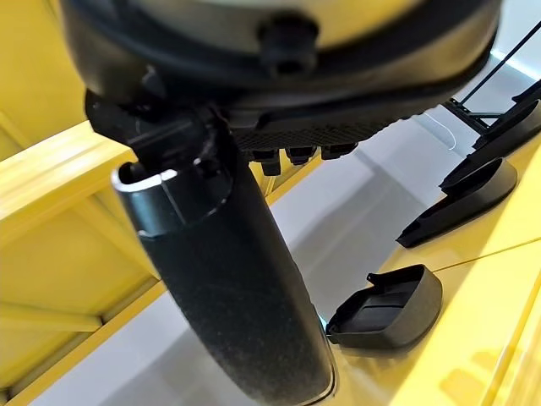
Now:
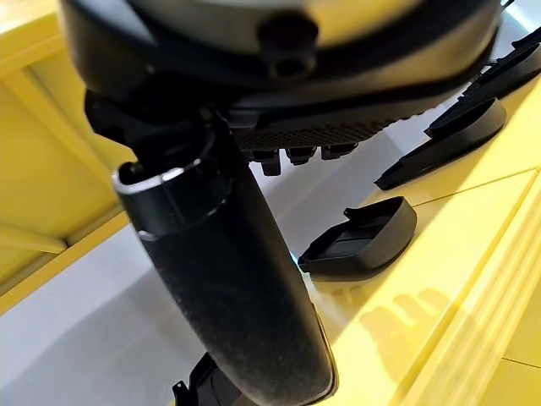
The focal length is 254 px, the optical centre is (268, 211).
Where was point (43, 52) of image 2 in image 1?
[106, 180]
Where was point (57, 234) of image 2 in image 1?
[95, 312]
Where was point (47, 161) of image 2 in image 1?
[96, 253]
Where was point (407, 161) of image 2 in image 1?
[424, 221]
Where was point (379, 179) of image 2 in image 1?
[401, 237]
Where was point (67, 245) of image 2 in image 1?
[102, 323]
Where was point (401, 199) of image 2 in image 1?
[423, 267]
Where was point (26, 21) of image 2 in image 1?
[95, 162]
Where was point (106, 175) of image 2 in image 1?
[144, 258]
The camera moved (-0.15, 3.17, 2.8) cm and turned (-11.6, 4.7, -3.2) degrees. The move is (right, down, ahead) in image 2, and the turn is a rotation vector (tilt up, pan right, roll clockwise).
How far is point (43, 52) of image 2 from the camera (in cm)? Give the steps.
Same point in image 1: (106, 180)
Lens distortion: small
Without the rotation = (106, 180) rotated by (11.6, -4.7, 3.2) degrees = (69, 111)
Disparity in y = 111 − 52 = 59 px
Pixels from centre = 111 − 211 = -100 px
Depth = (focal length × move down − pixels from centre × move ahead) ÷ disparity = (254 × 3.17 − (-100) × 2.8) ÷ 59 = (805.18 − (-280)) ÷ 59 = 1085.18 ÷ 59 = 18.4 cm
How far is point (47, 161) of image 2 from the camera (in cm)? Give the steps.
Same point in image 1: (96, 253)
Lens distortion: small
Without the rotation = (96, 253) rotated by (11.6, -4.7, 3.2) degrees = (65, 191)
Disparity in y = 191 − 161 = 30 px
Pixels from centre = 191 − 211 = -20 px
Depth = (focal length × move down − pixels from centre × move ahead) ÷ disparity = (254 × 3.17 − (-20) × 2.8) ÷ 30 = (805.18 − (-56)) ÷ 30 = 861.18 ÷ 30 = 28.7 cm
